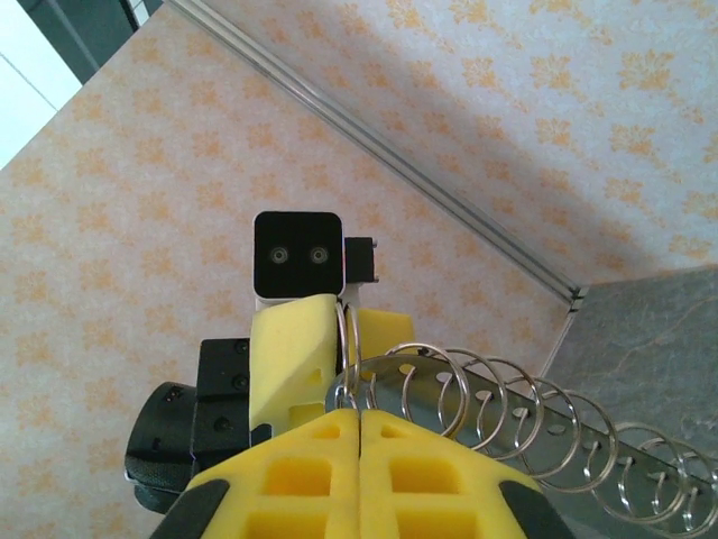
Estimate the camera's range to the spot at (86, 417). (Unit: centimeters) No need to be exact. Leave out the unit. 67
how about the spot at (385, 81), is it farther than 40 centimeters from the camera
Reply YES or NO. YES.
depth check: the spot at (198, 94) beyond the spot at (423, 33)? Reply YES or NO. YES.
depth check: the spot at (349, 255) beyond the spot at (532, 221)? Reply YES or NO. NO.
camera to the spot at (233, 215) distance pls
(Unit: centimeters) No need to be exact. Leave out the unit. 76
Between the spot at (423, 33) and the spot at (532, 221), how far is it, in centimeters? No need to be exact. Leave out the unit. 38
